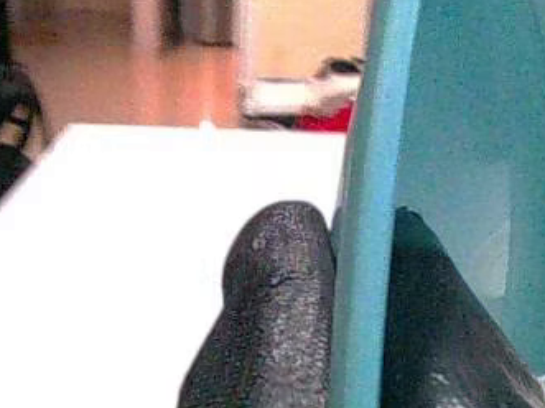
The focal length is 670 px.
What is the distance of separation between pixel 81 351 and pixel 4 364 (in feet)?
0.135

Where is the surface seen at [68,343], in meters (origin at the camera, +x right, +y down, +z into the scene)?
(-0.118, 0.080, 0.393)

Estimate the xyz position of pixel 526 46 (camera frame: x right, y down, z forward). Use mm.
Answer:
(61, -38, 158)

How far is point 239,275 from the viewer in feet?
0.252

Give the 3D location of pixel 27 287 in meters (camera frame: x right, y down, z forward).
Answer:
(-0.160, 0.054, 0.443)

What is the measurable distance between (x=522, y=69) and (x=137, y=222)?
408 millimetres

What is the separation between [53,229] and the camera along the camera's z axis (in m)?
0.513

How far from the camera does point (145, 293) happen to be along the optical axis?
442mm

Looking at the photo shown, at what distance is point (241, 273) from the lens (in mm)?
77

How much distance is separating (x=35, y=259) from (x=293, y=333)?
44.2cm

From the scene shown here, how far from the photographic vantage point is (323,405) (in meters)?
0.062

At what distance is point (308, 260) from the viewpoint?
7.5 centimetres

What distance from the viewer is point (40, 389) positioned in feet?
1.173

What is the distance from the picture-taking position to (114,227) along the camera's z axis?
1.704 feet

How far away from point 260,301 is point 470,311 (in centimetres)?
2.1

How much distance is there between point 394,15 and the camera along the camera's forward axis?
0.197 ft

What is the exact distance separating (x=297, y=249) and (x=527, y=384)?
0.028 meters
